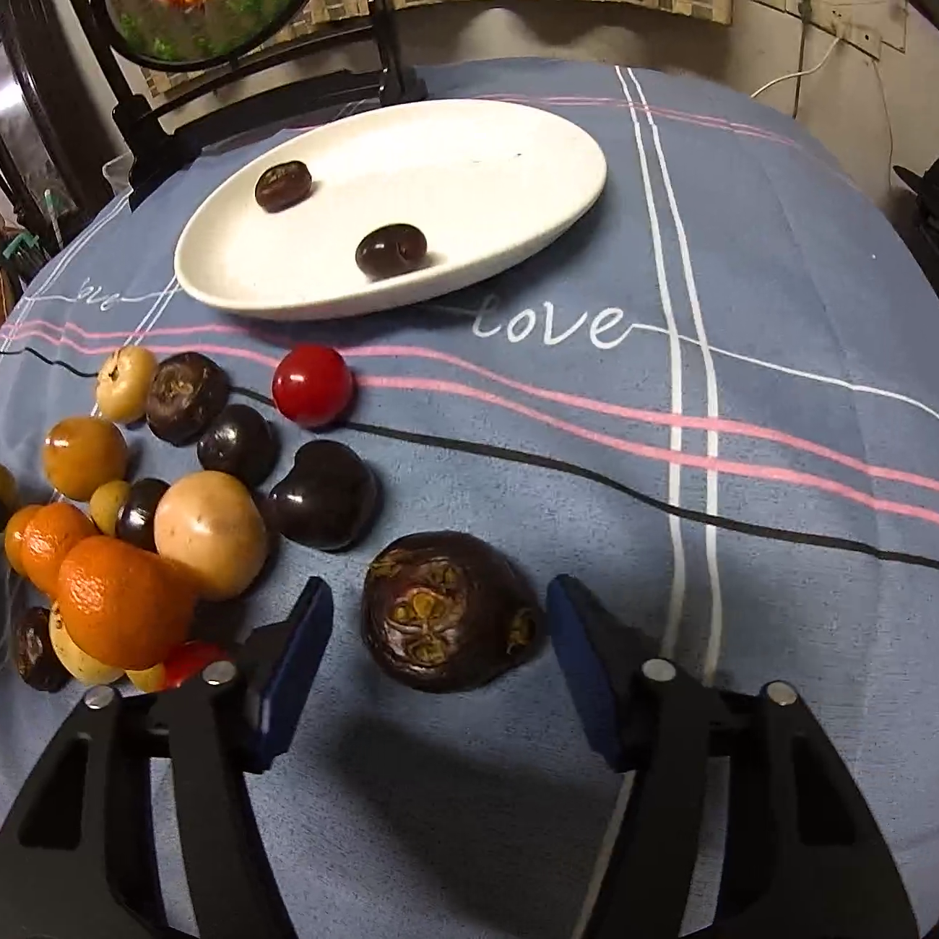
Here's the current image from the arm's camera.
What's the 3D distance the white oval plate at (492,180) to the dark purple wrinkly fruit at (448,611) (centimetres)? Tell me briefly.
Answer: ~24.8 cm
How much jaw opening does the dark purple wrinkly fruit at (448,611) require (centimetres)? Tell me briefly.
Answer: Close to 4.3 cm.
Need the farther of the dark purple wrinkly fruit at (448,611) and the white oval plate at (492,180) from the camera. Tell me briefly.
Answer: It's the white oval plate.
